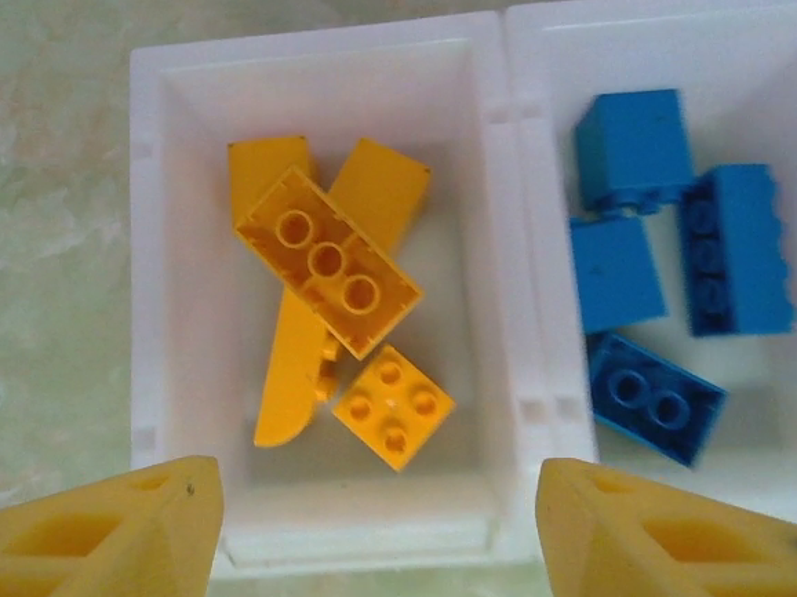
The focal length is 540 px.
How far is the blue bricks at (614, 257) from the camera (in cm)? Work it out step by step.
Actual size ≈ 4.0 cm
Endpoints: (608, 218), (625, 324)
Size in the image = √((625 - 608)² + (324 - 218)²) = 107 px
Depth = focal length × actual size / size in the image = 540 × 4.0 / 107 = 20.2 cm
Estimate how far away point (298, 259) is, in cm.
19.1
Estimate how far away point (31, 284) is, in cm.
24.8
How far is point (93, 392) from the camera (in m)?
0.239
